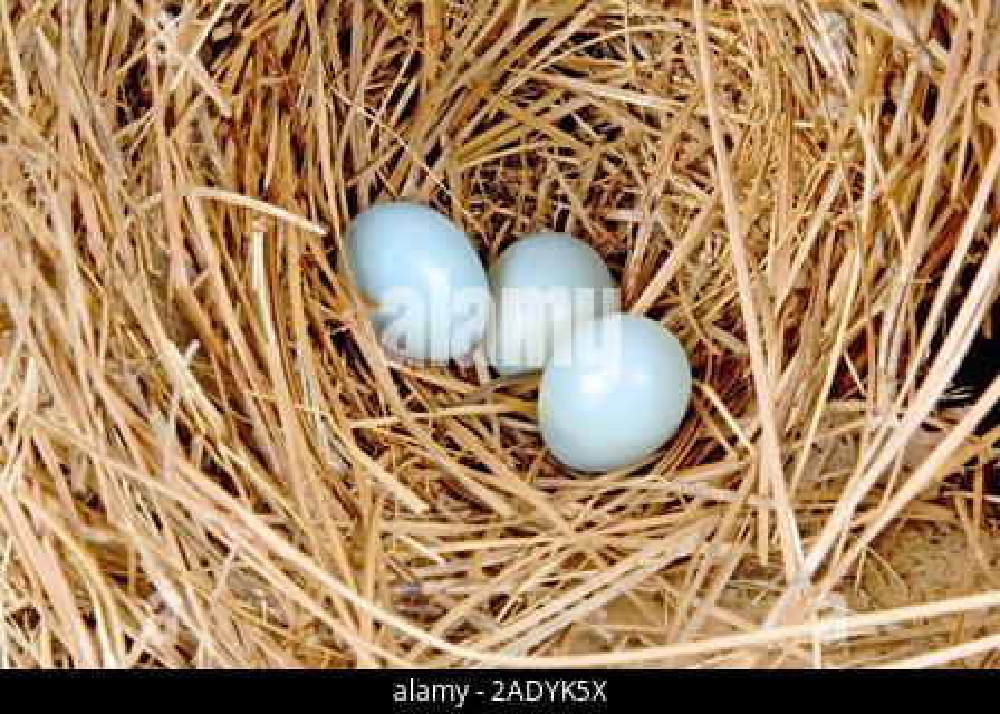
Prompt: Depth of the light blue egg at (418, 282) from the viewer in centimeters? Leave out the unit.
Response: 25.5

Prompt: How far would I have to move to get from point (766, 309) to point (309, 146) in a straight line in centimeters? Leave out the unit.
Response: 5.7

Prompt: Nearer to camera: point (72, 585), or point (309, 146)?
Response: point (72, 585)

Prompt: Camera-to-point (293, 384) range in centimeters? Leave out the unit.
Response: 24.2

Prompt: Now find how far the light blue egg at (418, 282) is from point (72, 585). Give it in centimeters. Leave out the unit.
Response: 5.7

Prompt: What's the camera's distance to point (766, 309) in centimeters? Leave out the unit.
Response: 24.8

